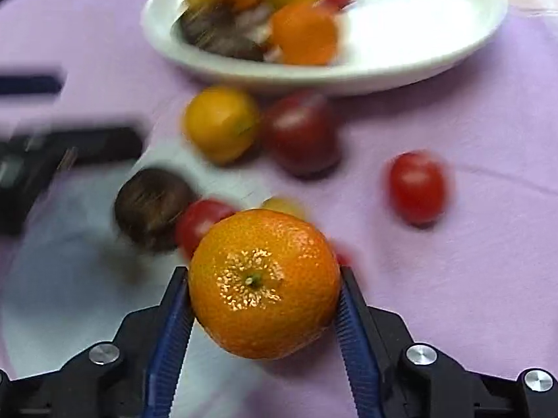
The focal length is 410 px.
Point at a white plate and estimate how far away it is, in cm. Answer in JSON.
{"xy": [421, 16], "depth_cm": 26.5}
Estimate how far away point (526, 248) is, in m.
0.152
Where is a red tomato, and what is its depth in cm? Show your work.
Position in the image: (418, 185)
Edges: (418, 151), (418, 226)
Size in the image = 226 - 151 = 75 px
Real size ≈ 3.2 cm
Depth = focal length × real size / size in the image = 410 × 3.2 / 75 = 17.5 cm
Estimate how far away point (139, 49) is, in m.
0.300
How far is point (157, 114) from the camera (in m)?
0.245
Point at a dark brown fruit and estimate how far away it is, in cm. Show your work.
Position in the image: (154, 197)
Edges: (136, 245), (168, 170)
Size in the image = √((168 - 136)² + (245 - 170)²) = 82 px
Real size ≈ 3.8 cm
Depth = focal length × real size / size in the image = 410 × 3.8 / 82 = 19.0 cm
